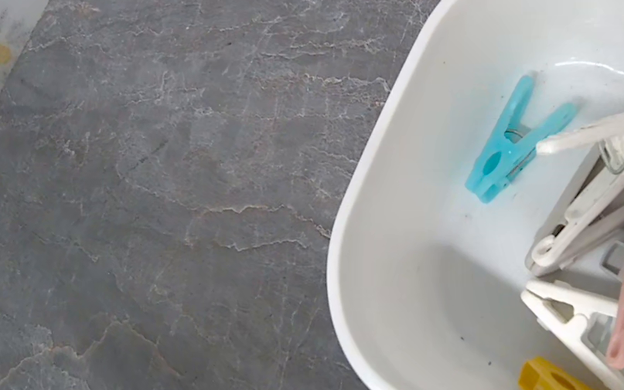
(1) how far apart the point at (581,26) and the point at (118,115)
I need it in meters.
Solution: 0.350 m
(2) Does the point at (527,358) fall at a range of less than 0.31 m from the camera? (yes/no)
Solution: Yes
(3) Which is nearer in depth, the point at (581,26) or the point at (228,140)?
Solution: The point at (581,26)
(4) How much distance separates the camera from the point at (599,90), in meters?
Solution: 0.208 m
